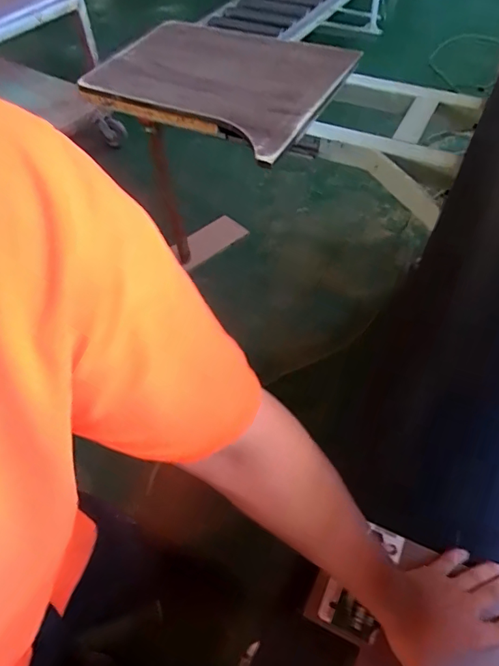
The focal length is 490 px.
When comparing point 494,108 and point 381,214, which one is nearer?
point 494,108

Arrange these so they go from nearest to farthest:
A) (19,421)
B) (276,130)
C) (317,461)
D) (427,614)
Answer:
(19,421)
(317,461)
(427,614)
(276,130)

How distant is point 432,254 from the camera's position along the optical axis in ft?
4.872

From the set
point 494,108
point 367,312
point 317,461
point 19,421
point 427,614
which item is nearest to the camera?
point 19,421

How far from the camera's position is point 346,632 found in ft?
1.624

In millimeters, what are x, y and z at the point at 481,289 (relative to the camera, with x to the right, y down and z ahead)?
(644, -120, 1345)

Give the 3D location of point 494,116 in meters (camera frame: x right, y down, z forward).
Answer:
(0.607, -0.538, 1.204)

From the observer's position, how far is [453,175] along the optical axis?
1.015 meters

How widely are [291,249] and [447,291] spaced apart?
71.4 cm

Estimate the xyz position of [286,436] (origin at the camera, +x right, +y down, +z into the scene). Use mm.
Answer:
(28, 77, 362)

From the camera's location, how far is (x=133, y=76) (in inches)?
45.59

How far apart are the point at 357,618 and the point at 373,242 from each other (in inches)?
68.02

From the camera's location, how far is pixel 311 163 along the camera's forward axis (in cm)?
208.6

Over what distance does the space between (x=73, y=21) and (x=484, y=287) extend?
5.916 ft

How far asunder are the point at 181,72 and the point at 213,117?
185 millimetres

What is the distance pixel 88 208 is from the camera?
0.706ft

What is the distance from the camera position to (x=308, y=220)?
2.007 metres

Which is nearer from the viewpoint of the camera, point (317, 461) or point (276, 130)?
point (317, 461)

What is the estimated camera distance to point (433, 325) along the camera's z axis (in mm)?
1502

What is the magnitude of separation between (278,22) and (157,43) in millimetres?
1290

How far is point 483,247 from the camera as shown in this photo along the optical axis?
132.6 cm

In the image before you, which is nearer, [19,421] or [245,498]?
[19,421]

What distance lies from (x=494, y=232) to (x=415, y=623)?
111.0 cm
